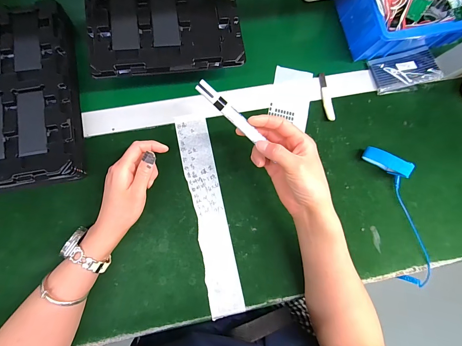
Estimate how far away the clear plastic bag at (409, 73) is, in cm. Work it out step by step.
Edge pixels: (373, 79), (436, 63)
Real size ≈ 11.4 cm
Size in pixels = √((436 − 373)² + (79 − 63)²) = 65 px
Focal length ≈ 260 px
Distance = focal length × real size / size in pixels = 260 × 11.4 / 65 = 45.6 cm
